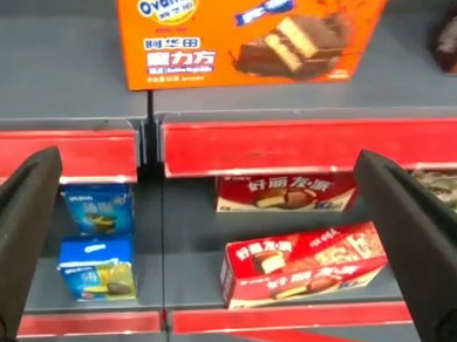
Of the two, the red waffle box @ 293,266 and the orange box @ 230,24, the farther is the red waffle box.
